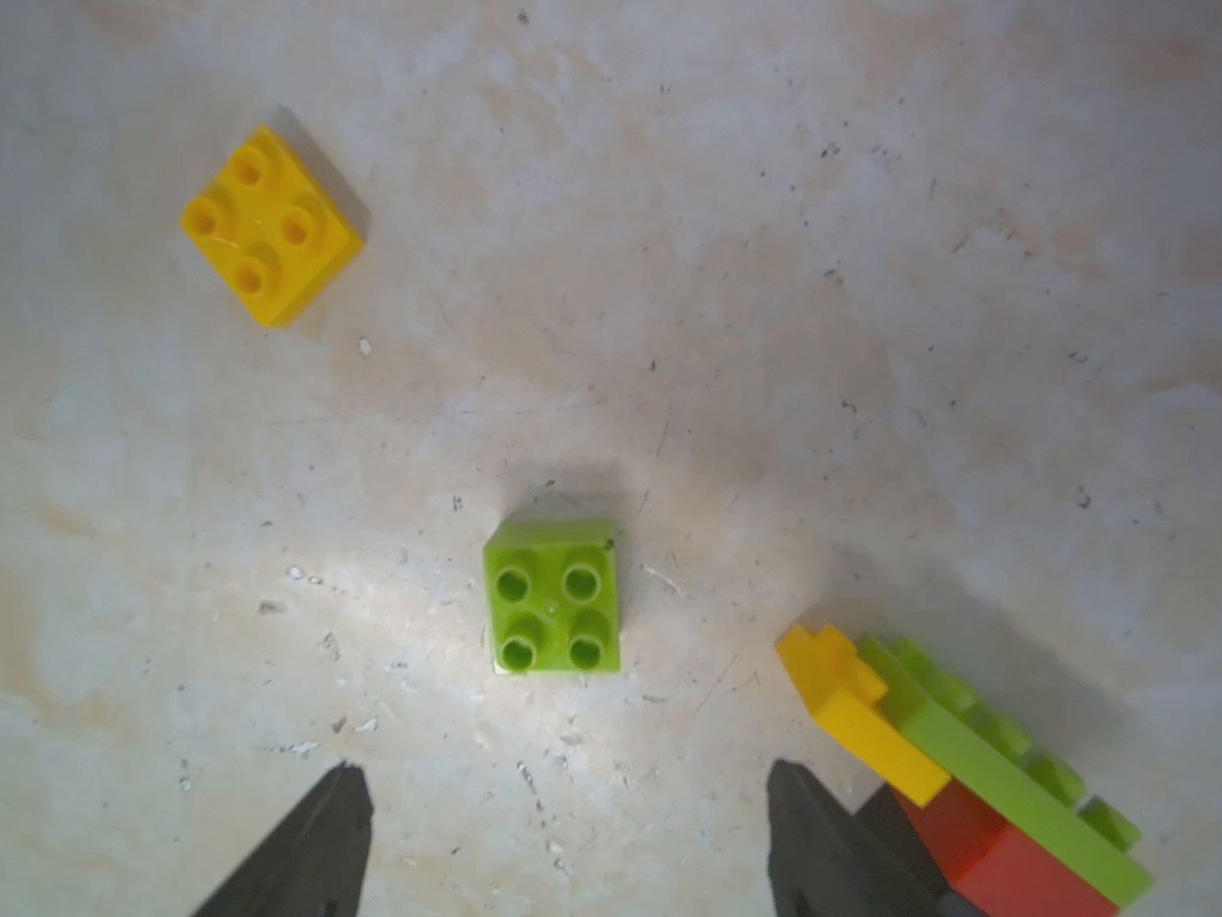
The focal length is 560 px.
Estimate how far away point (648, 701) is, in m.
0.160
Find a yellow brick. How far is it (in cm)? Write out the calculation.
Location: (262, 221)
Endpoints: (217, 272), (320, 187)
Apparent size = sqrt((320 - 217)^2 + (272 - 187)^2) = 134 px
Real size ≈ 3.3 cm
Depth = focal length * real size / apparent size = 560 * 3.3 / 134 = 13.8 cm
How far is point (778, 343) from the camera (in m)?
0.140
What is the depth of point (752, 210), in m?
0.136
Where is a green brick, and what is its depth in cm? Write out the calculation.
Location: (545, 561)
Endpoints: (488, 599), (617, 595)
Apparent size = sqrt((617 - 488)^2 + (599 - 595)^2) = 129 px
Real size ≈ 3.1 cm
Depth = focal length * real size / apparent size = 560 * 3.1 / 129 = 13.5 cm
